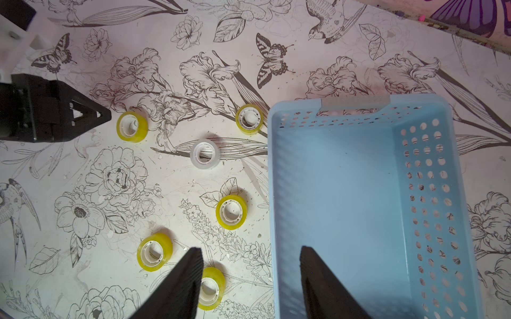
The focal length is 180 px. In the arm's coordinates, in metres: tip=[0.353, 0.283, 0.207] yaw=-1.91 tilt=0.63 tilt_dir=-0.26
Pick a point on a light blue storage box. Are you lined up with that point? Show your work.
Light blue storage box: pixel (332, 193)
Going straight down, the gripper lands at: (259, 211)
Offset right in the image: about 0.114 m
Offset up in the image: about 0.028 m
Image right, in the arm's axes = (cos(yaw), sin(yaw)) = (cos(-1.91), sin(-1.91)) = (-0.333, -0.943)
Image up, in the arm's axes = (-sin(yaw), cos(yaw)) = (0.943, -0.333)
Move = offset right * image right + offset up * image up = 0.114 * (-0.333, -0.943) + 0.028 * (0.943, -0.333) = (-0.012, -0.117) m
Goal = tip + move = (0.353, 0.283) + (-0.012, -0.117) = (0.341, 0.166) m
Length of the move = sqrt((-0.012)^2 + (-0.117)^2) = 0.118 m
Lined up (within 0.02 m)? 0.118 >= 0.02, so no
